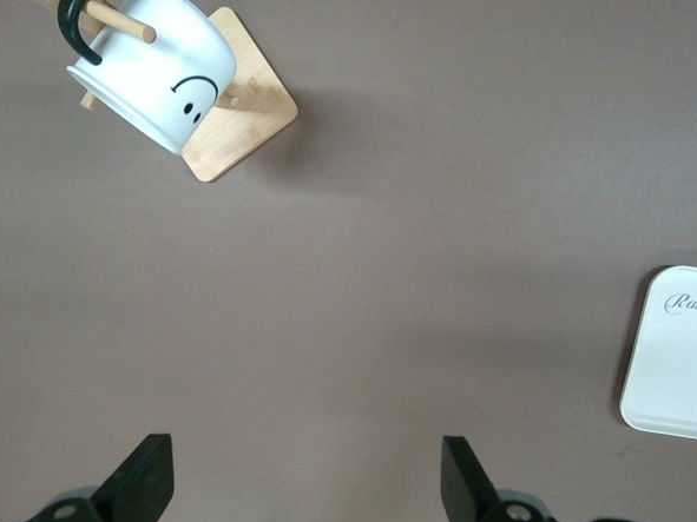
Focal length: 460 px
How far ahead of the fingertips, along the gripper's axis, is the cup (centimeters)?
16.1
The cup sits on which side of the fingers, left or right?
left
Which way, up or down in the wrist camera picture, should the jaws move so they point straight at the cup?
up
